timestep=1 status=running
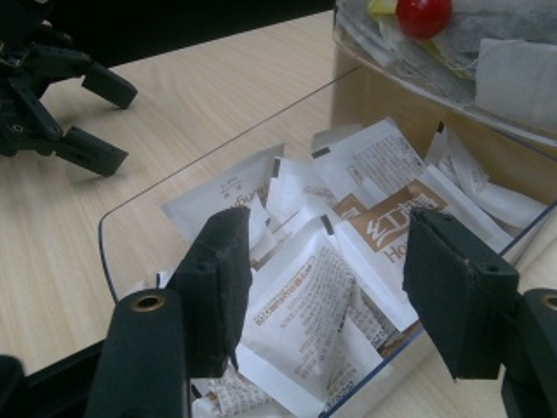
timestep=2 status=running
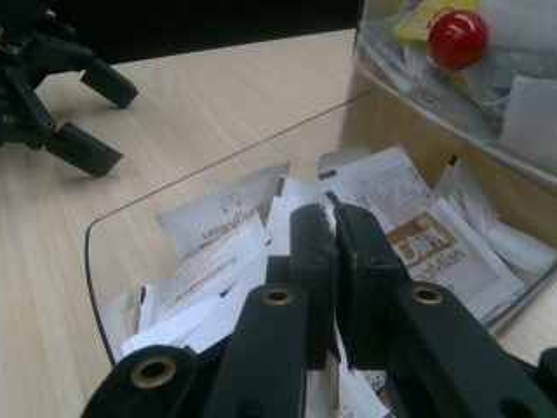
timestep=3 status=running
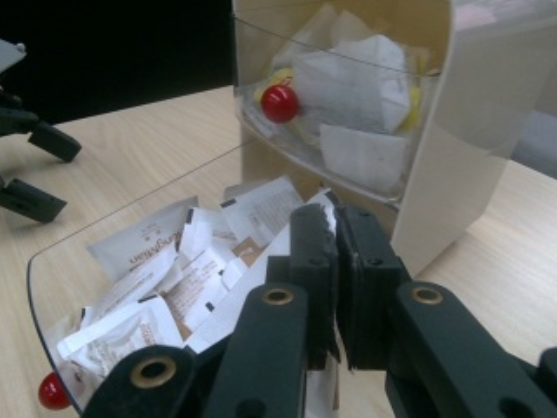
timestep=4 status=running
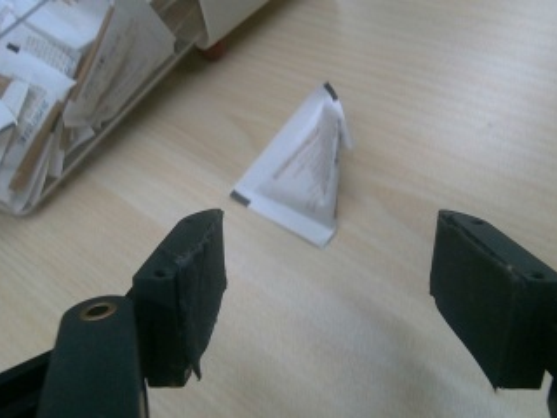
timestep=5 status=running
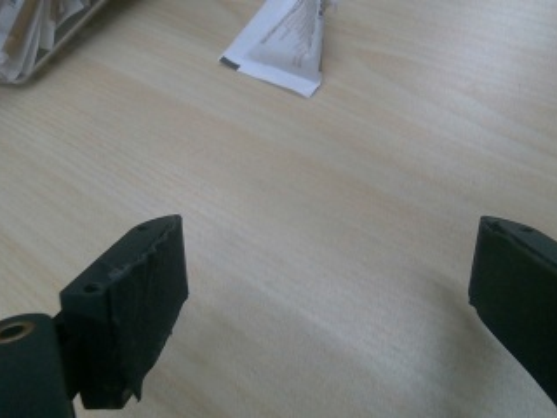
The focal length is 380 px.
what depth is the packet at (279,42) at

Approx. 6.6in

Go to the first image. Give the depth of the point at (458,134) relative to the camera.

Approx. 7.0in

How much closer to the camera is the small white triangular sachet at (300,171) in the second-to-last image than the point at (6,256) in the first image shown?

2.7in

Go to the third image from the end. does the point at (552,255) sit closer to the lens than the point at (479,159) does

No

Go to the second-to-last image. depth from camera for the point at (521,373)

Approx. 2.7in

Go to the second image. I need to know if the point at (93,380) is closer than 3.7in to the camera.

No

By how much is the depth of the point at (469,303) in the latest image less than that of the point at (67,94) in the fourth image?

2.1in

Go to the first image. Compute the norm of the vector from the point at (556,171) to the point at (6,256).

Approx. 11.4in

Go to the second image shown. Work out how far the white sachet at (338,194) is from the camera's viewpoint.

Approx. 7.2in

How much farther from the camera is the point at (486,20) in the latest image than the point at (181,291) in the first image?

4.1in

